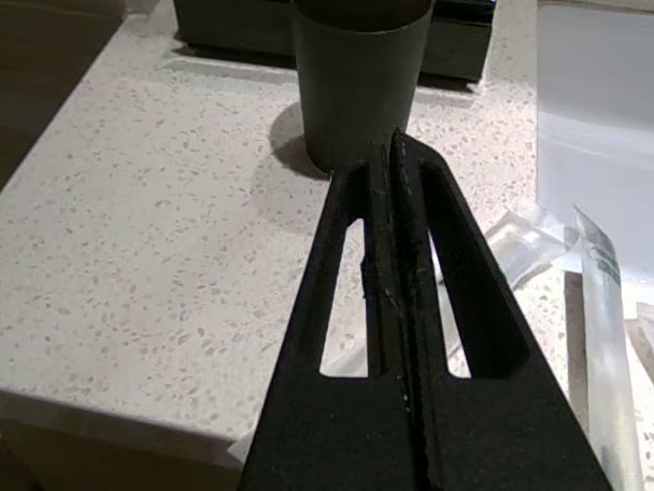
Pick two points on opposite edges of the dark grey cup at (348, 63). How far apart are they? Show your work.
Physical size ≈ 6.8 cm
Opposite edges: (297, 69), (424, 55)
Size in pixels = √((424 - 297)² + (69 - 55)²) = 128 px
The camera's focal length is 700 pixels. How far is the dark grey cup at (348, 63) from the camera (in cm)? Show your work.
Depth = focal length · physical size / size in pixels = 700 · 6.8 / 128 = 37.2 cm
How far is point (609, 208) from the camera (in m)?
0.593
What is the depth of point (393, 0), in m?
0.392
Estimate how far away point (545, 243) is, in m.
0.376
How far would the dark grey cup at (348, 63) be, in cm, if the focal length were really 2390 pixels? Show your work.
Depth = focal length · physical size / size in pixels = 2390 · 6.8 / 128 = 127.0 cm
